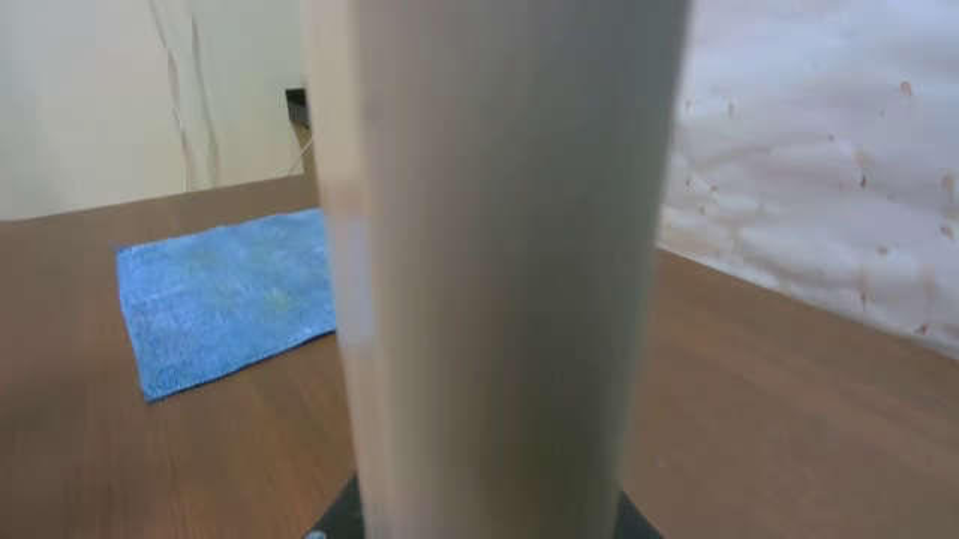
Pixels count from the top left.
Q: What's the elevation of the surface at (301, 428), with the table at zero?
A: ~0.000 m
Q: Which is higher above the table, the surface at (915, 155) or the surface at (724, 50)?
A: the surface at (724, 50)
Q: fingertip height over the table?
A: ~0.148 m
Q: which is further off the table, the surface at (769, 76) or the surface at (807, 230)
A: the surface at (769, 76)
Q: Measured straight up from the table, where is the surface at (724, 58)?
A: ~0.190 m
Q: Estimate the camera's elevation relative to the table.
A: ~0.221 m
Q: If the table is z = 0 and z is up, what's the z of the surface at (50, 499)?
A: ~0.000 m
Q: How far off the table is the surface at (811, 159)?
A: ~0.118 m
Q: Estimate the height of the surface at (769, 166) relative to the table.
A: ~0.105 m
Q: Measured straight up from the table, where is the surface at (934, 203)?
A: ~0.103 m
